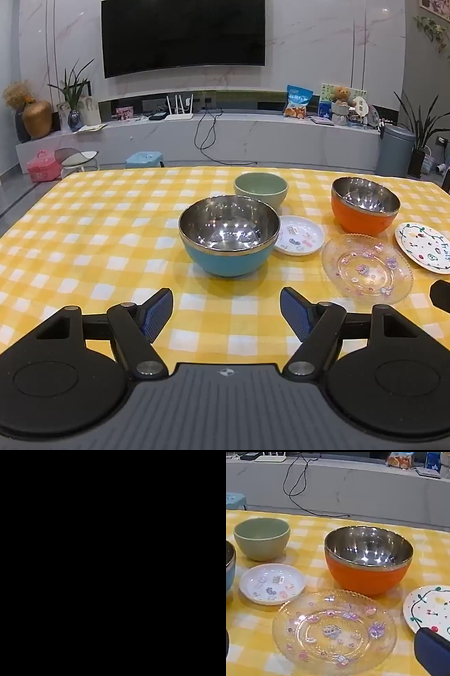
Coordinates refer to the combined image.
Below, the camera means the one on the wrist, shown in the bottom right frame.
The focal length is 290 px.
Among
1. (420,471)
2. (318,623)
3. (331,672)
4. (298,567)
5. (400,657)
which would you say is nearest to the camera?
(331,672)

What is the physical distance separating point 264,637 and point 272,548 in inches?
6.35

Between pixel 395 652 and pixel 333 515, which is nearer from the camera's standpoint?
pixel 395 652

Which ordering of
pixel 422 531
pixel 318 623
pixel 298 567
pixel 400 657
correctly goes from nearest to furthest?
1. pixel 400 657
2. pixel 318 623
3. pixel 298 567
4. pixel 422 531

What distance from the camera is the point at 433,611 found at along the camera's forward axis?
0.369 meters

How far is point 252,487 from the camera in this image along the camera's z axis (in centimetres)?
172.9

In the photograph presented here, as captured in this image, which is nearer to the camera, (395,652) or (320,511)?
(395,652)

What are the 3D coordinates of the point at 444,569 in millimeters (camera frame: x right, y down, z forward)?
(185, 10, 478)

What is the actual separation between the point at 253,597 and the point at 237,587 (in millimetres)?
40

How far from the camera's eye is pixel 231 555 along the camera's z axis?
35.2 centimetres

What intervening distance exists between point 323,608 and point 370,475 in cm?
139.3

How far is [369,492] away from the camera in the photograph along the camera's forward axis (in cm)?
166.5

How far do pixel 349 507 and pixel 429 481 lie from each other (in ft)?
1.661

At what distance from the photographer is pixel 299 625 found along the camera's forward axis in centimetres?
33.1

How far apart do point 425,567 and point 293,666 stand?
29.4 cm

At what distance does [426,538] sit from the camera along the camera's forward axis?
0.581 meters

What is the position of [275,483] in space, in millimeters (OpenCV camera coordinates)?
(-381, -493, 1703)

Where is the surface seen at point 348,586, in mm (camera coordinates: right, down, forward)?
(14, 29, 374)

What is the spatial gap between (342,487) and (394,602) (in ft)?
4.512

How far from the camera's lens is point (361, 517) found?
172.3cm

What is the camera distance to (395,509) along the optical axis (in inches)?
66.63

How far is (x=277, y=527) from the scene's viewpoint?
0.486 metres
